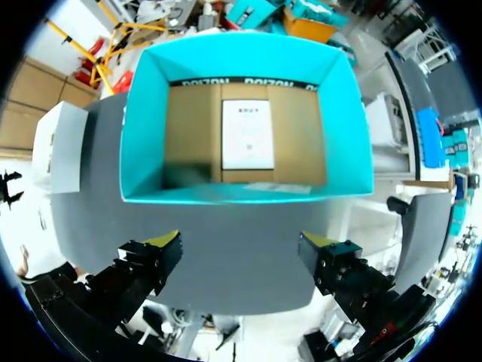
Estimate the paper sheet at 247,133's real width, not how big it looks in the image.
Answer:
~11.3 cm.
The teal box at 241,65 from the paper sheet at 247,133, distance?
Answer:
~15.8 cm.
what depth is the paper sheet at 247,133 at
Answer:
~34.7 cm.
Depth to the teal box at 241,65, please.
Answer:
~28.0 cm.
